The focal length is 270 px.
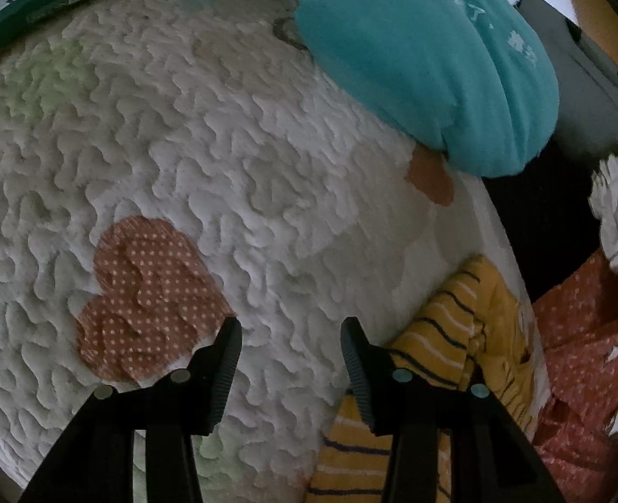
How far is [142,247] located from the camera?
13.4 centimetres

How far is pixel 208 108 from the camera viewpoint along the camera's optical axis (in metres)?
0.167

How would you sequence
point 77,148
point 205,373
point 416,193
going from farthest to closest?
1. point 416,193
2. point 77,148
3. point 205,373

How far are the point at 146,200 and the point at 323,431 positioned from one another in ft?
0.663

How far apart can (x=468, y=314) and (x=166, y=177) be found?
1.040ft

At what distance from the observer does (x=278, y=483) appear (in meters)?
0.136

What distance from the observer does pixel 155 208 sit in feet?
0.463

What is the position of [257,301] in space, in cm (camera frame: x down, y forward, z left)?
(3.2, 16.8, 3.3)

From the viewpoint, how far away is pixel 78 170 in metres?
0.113

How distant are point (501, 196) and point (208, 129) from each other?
0.495 metres

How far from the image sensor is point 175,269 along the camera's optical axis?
14.3cm

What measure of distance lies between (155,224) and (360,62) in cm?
22.1

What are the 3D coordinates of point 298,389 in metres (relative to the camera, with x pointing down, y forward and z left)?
(0.096, 0.169, 0.006)

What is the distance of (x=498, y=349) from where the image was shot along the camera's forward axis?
0.298 meters

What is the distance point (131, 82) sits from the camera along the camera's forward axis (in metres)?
0.134

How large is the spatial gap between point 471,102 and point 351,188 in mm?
164

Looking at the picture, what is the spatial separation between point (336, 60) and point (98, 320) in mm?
284

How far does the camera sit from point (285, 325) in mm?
175

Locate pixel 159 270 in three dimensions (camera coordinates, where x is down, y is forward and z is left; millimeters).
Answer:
(11, 138, 86)

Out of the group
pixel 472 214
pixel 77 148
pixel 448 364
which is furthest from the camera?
pixel 472 214

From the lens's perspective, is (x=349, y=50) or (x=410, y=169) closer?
(x=349, y=50)

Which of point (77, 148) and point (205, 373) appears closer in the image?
point (205, 373)

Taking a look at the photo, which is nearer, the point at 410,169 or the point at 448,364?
the point at 448,364
